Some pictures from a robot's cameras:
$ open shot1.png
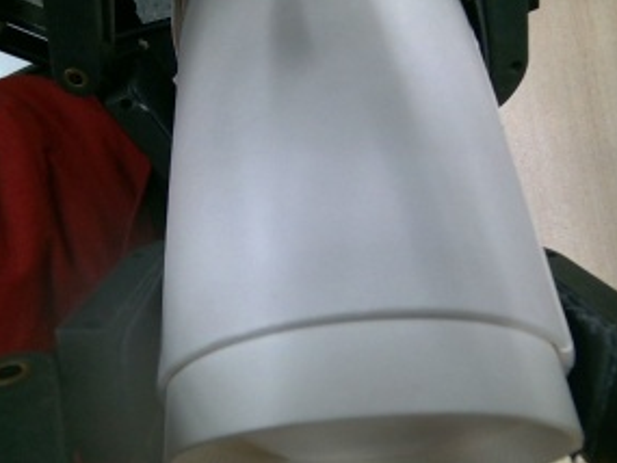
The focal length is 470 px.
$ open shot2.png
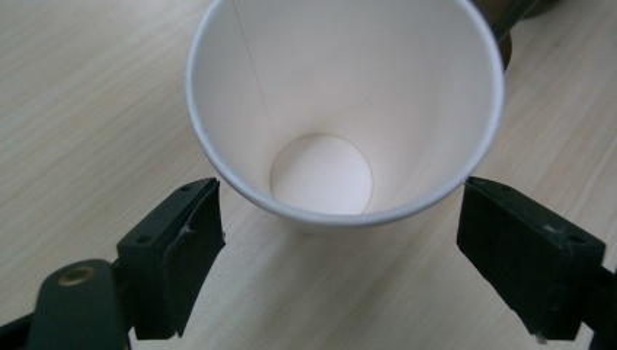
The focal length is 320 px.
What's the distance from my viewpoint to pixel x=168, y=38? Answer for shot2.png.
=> 8.6 in.
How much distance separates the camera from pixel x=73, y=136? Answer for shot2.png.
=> 7.5 in.
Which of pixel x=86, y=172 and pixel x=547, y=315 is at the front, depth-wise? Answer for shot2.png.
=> Pixel x=547, y=315.
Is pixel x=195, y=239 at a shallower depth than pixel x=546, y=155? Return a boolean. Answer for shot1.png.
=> True
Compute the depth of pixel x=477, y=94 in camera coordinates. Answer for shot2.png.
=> 3.7 in.
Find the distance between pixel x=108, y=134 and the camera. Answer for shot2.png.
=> 7.6 in.
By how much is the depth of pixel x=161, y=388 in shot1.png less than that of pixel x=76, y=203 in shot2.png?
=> 4.5 in.
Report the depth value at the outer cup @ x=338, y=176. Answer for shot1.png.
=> 2.4 in.
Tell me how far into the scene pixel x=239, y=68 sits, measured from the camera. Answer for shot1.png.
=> 2.8 in.
